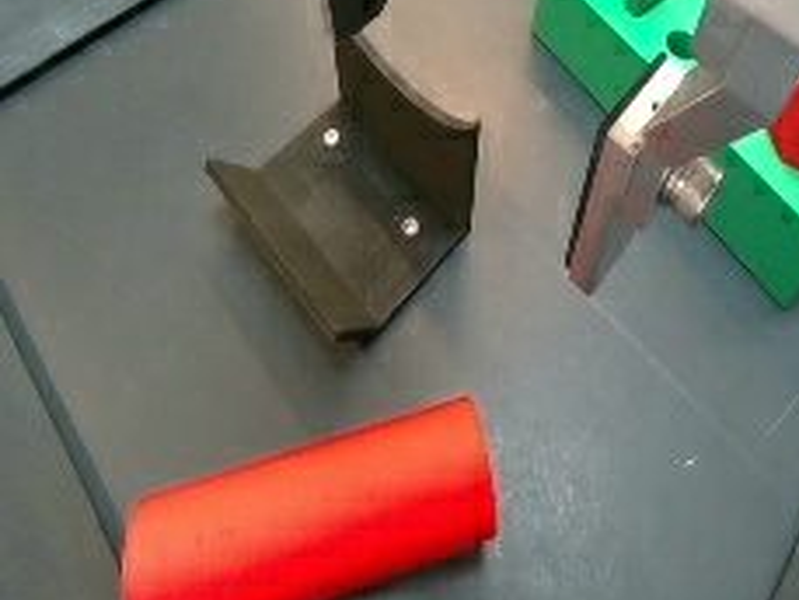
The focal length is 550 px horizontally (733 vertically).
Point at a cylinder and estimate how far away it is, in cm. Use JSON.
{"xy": [308, 521], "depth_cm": 22.2}
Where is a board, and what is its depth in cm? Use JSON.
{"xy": [594, 40], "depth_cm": 37.4}
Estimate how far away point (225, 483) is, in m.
0.232
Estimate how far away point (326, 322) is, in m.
0.274
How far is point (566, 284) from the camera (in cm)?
32.8
